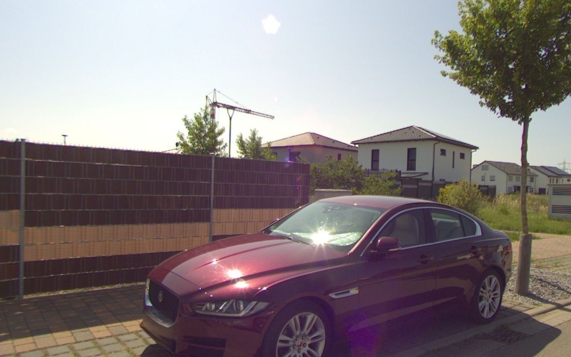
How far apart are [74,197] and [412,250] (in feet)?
13.9

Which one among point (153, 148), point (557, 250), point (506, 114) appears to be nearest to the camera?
point (153, 148)

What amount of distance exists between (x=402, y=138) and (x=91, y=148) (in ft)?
135

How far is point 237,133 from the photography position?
94.2 ft

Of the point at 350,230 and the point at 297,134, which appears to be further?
the point at 297,134

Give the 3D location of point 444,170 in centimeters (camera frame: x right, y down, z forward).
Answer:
(1642, -77, 4475)

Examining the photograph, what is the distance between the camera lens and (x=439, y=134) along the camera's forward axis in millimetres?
45133

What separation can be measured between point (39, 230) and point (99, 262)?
32.2 inches

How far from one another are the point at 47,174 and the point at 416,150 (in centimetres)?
4181

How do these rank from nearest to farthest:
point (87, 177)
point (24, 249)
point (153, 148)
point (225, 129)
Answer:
point (24, 249) < point (87, 177) < point (153, 148) < point (225, 129)

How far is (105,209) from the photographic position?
6.02m

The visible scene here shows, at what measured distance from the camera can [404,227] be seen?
4.92 m

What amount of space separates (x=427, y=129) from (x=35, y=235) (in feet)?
152

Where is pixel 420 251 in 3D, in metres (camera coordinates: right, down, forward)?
(1.32, 0.69, 4.24)

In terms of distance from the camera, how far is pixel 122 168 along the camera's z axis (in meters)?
6.13

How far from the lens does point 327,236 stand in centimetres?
564

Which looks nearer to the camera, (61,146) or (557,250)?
(61,146)

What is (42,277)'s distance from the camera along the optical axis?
554 cm

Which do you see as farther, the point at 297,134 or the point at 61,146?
the point at 297,134

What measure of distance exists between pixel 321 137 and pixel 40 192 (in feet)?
171

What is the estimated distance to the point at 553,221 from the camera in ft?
56.7

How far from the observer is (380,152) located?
46879 mm

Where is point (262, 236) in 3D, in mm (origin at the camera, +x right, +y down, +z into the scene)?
(-217, 551, 4288)
